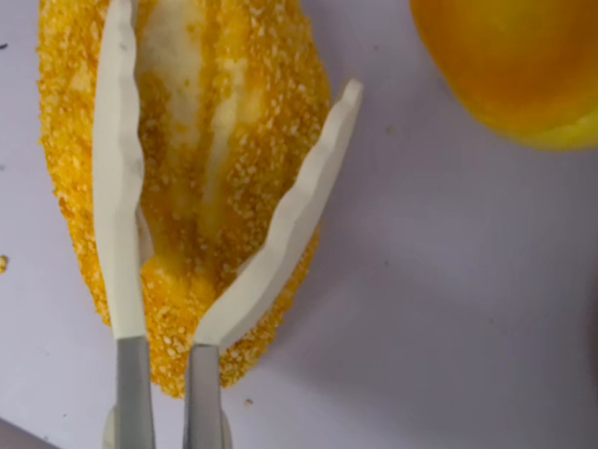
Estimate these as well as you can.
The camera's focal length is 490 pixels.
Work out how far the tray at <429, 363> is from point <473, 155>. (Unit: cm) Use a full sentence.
The straight-line distance between the tray at <429, 363> and point <473, 155> is 7.4 centimetres.
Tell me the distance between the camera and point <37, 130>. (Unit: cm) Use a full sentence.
The depth at point <37, 130> is 19.7 centimetres.
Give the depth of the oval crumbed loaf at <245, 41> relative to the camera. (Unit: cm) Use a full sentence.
Along the camera's viewing axis, the oval crumbed loaf at <245, 41> is 15.0 centimetres out.
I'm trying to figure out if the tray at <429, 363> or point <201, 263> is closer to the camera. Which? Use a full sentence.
Of the two, the tray at <429, 363> and point <201, 263>, the one nearest the camera is point <201, 263>.
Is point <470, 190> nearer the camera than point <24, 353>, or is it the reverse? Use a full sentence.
Between point <470, 190> and point <24, 353>, the one more in the foreground is point <24, 353>.
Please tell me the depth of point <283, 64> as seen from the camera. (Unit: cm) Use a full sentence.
The depth at point <283, 64> is 15.4 centimetres.
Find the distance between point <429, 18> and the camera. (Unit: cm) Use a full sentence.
Point <429, 18> appears at a camera distance of 18.9 centimetres.
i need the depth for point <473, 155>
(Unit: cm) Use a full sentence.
In this image, the depth of point <473, 155> is roughly 20.9 centimetres.
